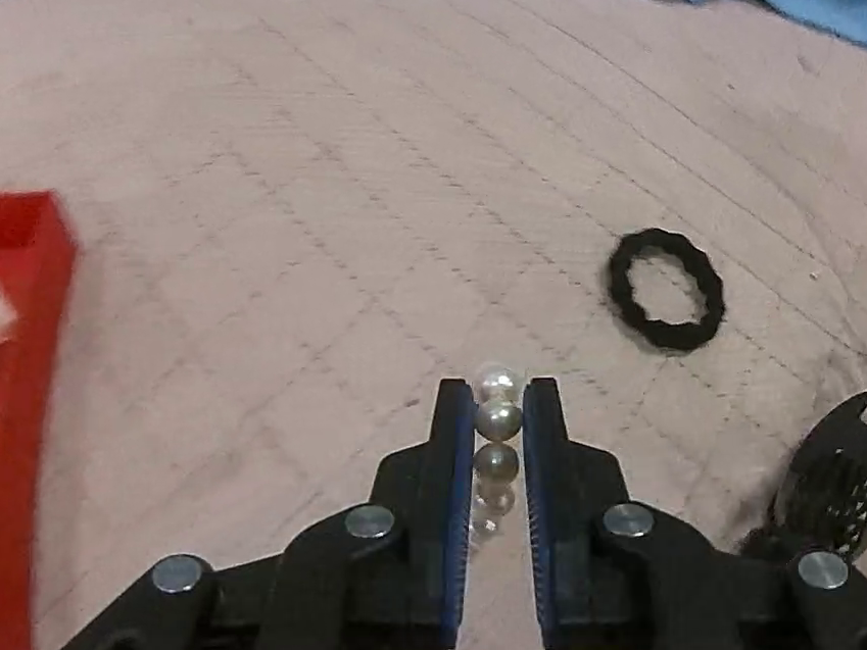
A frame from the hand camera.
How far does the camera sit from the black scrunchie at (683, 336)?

25.2 centimeters

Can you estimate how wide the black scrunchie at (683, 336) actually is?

5.7 centimeters

